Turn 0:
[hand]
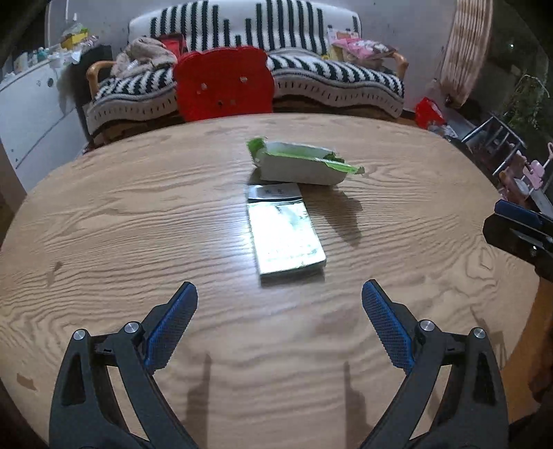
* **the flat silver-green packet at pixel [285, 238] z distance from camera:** 0.18 m.
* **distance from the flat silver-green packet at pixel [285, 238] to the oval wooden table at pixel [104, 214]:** 0.23 m.
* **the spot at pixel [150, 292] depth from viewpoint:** 0.15 m.
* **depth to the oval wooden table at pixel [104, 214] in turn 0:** 0.20 m.
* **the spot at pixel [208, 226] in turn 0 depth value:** 0.20 m.
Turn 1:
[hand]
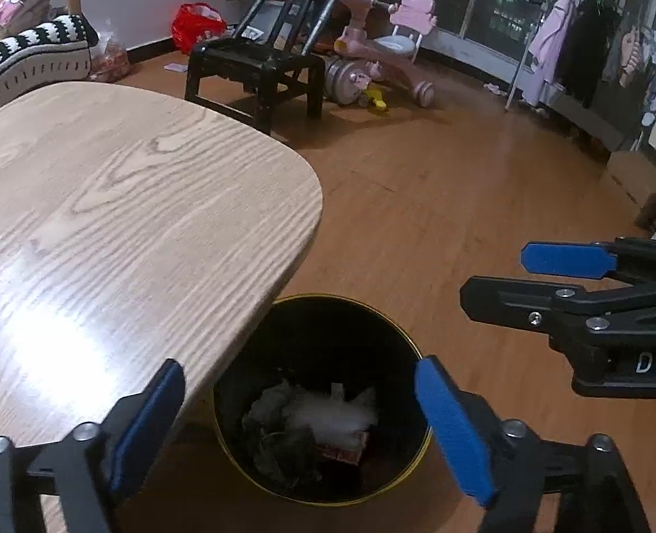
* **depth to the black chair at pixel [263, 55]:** 0.98 m.
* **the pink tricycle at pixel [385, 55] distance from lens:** 1.34 m.
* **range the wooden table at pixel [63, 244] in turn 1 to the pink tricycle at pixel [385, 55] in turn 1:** 1.57 m.
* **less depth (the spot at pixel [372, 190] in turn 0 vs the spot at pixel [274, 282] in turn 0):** The spot at pixel [274, 282] in turn 0.
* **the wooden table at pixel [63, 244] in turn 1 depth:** 0.17 m.
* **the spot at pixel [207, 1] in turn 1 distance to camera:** 1.70 m.
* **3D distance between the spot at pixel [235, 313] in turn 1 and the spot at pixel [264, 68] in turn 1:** 0.98 m.
